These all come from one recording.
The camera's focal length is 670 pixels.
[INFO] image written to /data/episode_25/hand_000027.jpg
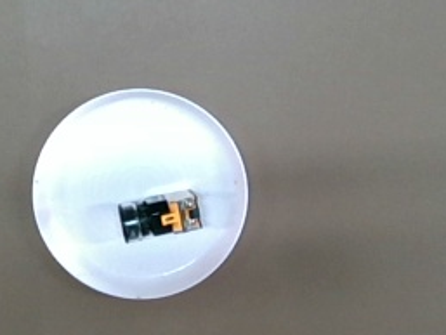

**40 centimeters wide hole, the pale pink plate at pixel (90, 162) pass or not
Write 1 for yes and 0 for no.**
1

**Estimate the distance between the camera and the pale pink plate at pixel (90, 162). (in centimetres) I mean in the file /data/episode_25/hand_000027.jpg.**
~59.0 centimeters

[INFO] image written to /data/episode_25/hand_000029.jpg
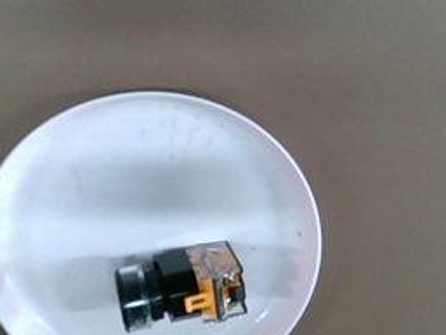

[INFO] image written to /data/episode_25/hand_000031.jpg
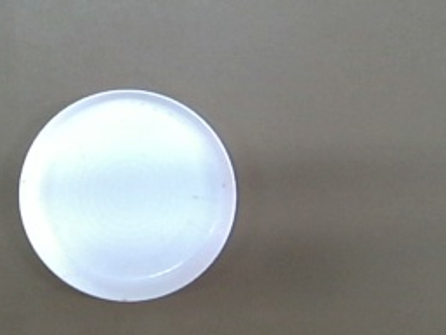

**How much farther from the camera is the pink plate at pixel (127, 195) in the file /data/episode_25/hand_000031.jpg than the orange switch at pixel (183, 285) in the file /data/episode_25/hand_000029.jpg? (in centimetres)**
23.7 centimeters

